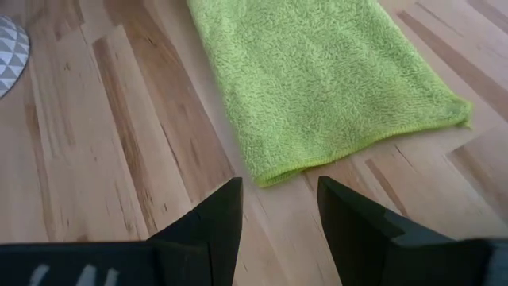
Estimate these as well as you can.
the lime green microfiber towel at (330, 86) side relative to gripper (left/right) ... right
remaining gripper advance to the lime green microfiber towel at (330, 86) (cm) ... 11.8
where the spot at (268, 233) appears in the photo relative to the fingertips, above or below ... below
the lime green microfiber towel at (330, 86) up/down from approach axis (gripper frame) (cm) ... up 2.6
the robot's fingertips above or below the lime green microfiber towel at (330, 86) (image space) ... below
